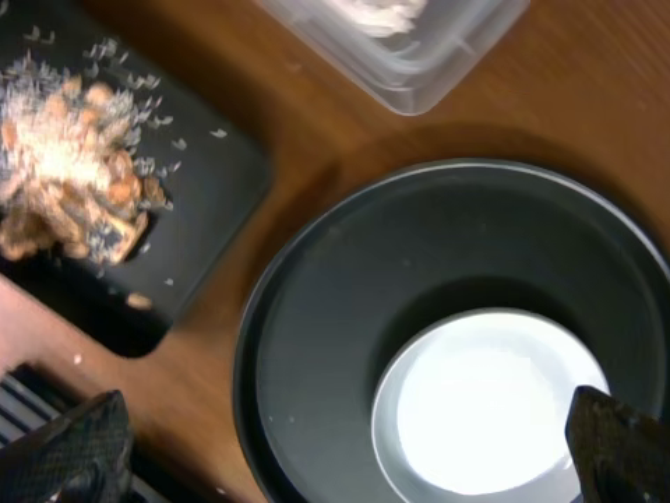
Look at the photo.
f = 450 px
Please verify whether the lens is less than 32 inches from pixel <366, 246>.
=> Yes.
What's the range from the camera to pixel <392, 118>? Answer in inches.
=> 13.3 inches.
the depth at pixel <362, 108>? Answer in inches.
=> 13.3 inches.
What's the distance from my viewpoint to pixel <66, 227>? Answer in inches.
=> 14.1 inches.
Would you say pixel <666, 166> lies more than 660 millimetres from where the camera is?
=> No.
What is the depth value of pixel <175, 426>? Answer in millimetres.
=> 387 millimetres.
